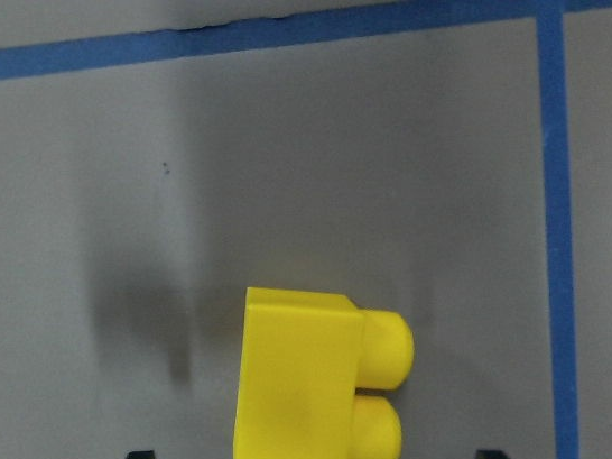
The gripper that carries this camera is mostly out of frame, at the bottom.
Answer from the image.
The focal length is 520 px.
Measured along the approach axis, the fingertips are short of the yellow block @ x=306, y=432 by 0.5 inches.
